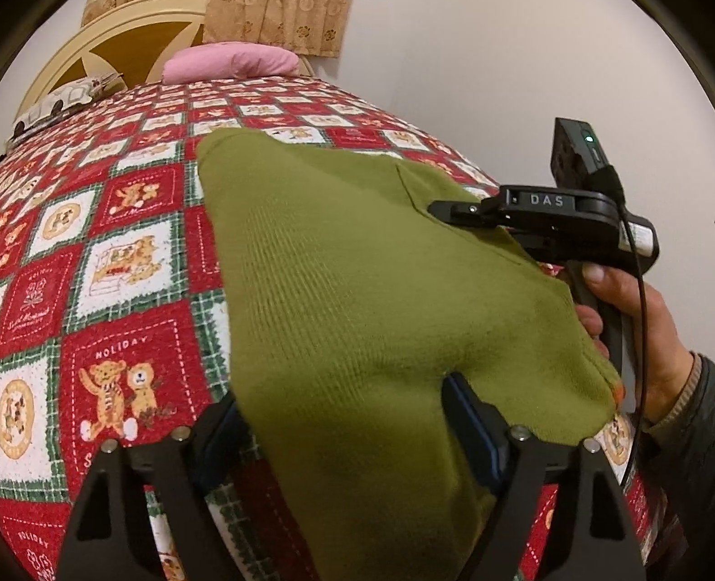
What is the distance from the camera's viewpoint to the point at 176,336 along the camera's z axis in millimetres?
119

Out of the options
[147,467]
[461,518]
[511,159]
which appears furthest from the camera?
[511,159]

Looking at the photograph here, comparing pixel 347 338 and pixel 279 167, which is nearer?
pixel 347 338

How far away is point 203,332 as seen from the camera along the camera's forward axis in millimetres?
125

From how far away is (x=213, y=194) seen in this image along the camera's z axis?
148 millimetres

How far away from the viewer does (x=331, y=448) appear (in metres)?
0.07

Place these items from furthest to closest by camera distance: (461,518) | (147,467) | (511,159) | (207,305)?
(511,159) → (207,305) → (461,518) → (147,467)

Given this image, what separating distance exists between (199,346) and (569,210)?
0.22 meters

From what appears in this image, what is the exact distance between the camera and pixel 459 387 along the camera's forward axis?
0.299 ft

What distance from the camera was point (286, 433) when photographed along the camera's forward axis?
0.242ft

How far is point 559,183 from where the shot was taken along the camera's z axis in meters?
0.18

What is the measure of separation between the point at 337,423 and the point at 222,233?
101 millimetres

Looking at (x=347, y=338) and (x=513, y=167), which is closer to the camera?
(x=347, y=338)

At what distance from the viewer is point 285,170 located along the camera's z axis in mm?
142

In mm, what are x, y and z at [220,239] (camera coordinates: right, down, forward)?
(-65, -25, 121)

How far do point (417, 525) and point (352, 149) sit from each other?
0.37 metres

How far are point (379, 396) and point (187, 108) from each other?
0.62 metres

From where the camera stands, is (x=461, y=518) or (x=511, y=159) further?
(x=511, y=159)

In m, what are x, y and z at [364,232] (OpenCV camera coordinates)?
(0.003, -0.026, 0.121)

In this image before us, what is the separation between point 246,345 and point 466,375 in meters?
0.09

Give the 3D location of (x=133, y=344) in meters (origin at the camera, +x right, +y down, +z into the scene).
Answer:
(-0.116, 0.026, 0.107)

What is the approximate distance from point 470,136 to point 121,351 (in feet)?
5.38

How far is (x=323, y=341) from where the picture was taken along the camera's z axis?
8.1 cm
